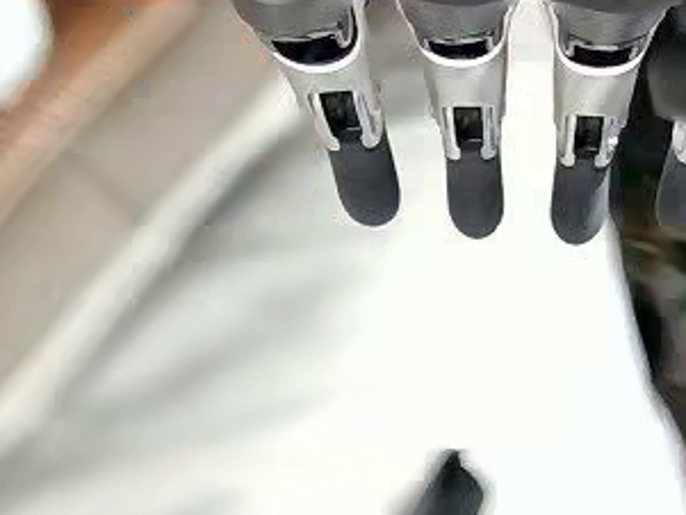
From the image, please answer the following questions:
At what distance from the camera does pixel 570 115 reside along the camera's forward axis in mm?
155

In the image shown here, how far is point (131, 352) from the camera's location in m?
0.555

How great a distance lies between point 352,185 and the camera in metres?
0.173

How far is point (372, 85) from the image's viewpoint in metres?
0.147

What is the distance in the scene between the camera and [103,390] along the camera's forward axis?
1.784 feet

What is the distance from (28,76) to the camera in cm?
49.6

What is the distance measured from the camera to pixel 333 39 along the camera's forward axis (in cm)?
12.8
